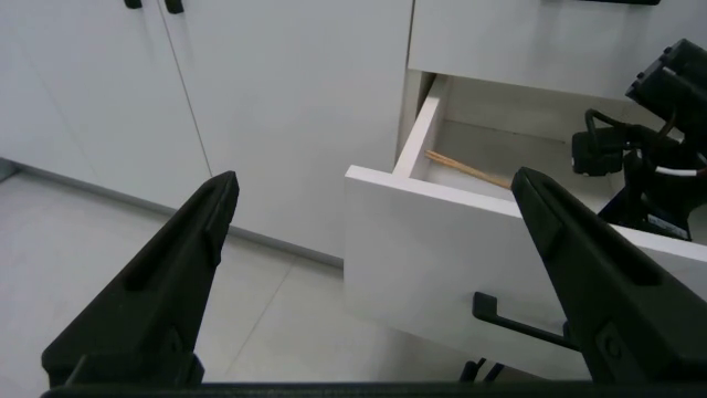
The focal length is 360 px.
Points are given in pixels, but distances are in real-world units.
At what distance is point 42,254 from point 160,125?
1.581ft

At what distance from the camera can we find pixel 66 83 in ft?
2.29

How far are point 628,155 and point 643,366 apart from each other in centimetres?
33.6

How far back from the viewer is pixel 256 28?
0.50 m

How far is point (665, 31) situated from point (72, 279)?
1.09 m

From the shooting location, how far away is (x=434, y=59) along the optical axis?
0.45 metres

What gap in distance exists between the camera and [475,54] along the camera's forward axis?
430 millimetres

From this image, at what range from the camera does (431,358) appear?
67.9 cm

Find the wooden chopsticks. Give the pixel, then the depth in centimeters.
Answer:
(470, 169), 56.6 centimeters

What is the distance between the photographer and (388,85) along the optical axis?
0.49 metres

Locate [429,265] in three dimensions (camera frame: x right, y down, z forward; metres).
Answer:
(0.075, 0.059, 0.340)

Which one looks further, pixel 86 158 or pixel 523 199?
pixel 86 158

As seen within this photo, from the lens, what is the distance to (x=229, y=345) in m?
0.70

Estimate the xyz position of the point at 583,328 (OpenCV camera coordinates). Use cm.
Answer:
(6.0, 3.2, 9.1)

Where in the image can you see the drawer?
(443, 254)

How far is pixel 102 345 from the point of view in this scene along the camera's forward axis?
0.07 metres

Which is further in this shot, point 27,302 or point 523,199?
point 27,302

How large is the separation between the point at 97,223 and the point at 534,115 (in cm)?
101.2

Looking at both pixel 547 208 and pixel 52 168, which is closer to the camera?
pixel 547 208
